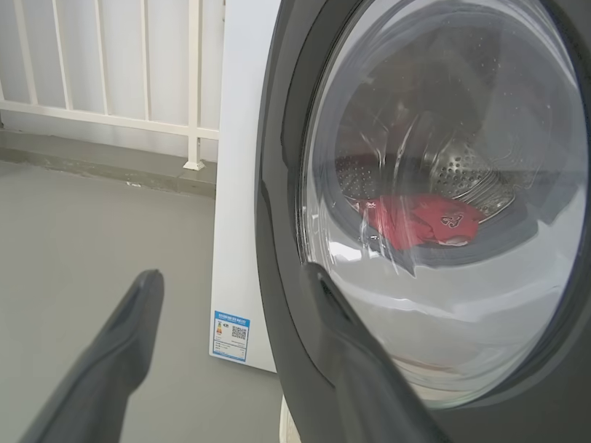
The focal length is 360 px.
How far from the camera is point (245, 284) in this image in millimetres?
571

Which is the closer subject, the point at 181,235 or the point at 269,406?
the point at 269,406

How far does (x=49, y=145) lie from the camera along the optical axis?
1.274 m

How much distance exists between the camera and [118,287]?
2.568 feet

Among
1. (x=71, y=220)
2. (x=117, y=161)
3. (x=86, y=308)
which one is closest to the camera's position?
(x=86, y=308)

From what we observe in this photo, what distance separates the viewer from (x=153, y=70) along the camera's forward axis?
1.128 meters

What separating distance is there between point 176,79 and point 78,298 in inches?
30.17

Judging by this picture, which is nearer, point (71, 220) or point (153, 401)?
point (153, 401)

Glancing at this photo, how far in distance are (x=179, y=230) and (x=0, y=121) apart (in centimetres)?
101.5

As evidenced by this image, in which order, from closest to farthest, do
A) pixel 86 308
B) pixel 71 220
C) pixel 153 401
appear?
pixel 153 401, pixel 86 308, pixel 71 220

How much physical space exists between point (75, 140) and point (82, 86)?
263mm

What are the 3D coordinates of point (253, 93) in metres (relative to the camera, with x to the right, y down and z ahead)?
(-0.051, -0.156, 0.430)

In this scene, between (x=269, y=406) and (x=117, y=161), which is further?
(x=117, y=161)

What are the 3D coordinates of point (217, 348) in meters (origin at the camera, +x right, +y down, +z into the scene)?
(-0.141, 0.231, 0.645)

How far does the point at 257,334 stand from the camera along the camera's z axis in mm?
614

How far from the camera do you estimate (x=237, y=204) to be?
0.503 meters

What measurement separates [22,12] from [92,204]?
712 mm

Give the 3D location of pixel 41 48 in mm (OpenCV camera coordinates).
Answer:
(-888, -613, 1117)

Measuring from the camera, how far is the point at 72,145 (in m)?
1.301

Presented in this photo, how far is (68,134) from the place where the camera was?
51.95 inches

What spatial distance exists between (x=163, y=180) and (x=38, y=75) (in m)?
0.614

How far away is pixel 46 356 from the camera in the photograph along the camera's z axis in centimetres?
59.1

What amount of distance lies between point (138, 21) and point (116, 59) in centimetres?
15.0
